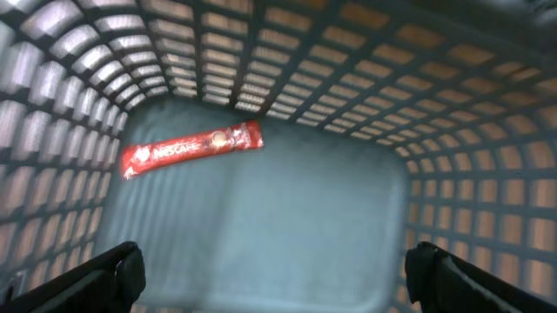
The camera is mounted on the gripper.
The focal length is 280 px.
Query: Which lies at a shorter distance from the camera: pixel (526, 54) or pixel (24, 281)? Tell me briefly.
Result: Pixel (526, 54) sits closer.
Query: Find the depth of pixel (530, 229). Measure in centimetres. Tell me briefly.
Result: That's 23.6 centimeters.
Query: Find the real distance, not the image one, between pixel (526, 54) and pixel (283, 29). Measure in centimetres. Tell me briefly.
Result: That's roughly 14.3 centimeters.
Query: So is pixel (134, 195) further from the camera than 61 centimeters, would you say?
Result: no
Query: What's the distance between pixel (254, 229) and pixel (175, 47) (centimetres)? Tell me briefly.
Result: Looks like 21.5 centimeters.
